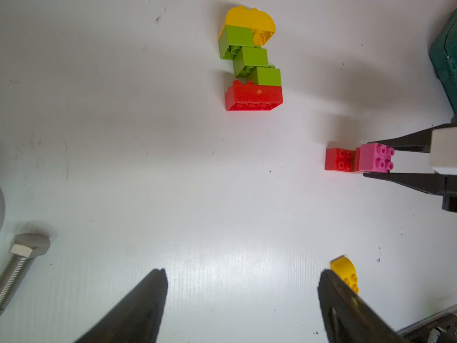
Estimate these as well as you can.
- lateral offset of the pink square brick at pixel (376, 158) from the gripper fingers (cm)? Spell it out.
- Right eighteen centimetres
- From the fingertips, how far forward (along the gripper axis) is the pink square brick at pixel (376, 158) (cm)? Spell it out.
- Seventeen centimetres
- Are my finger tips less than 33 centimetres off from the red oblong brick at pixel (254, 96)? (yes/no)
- Yes
